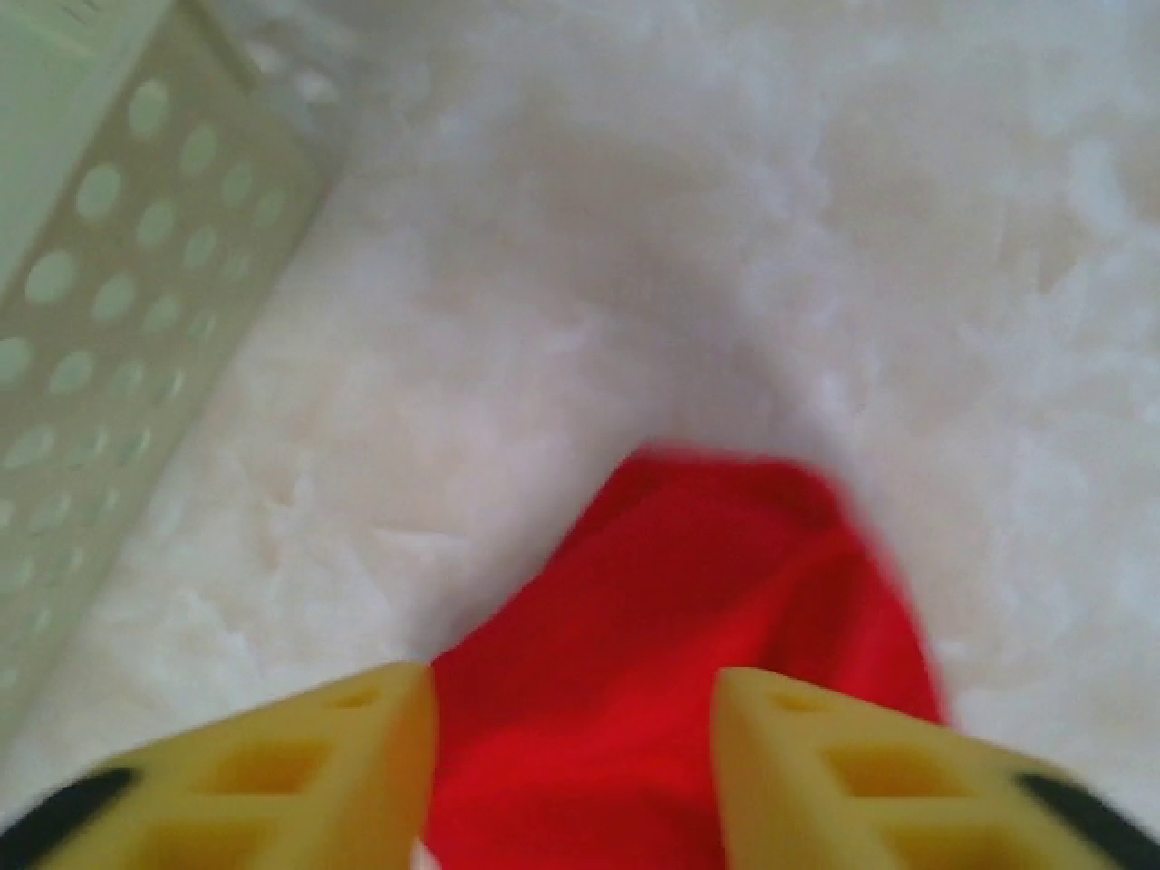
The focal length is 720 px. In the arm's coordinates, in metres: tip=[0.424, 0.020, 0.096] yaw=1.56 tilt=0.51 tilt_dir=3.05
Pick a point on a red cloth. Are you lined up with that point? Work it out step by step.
Red cloth: at (702, 566)
Spot straight below the gripper: (559, 615)
Error right in the picture: about 0.031 m
Error up in the picture: about 0.011 m
Picture right, in the arm's axes = (cos(yaw), sin(yaw)) = (cos(1.56), sin(1.56)) = (0.011, 1.000)
Picture up, in the arm's axes = (-sin(yaw), cos(yaw)) = (-1.000, 0.011)
Move = error right * picture right + error up * picture up = 0.031 * (0.011, 1.000) + 0.011 * (-1.000, 0.011) = (-0.011, 0.031) m
New position = tip + move = (0.424, 0.020) + (-0.011, 0.031) = (0.413, 0.051) m
Length of the move = sqrt((-0.011)^2 + 0.031^2) = 0.033 m
Lined up (within 0.02 m)? 0.033 >= 0.02, so no
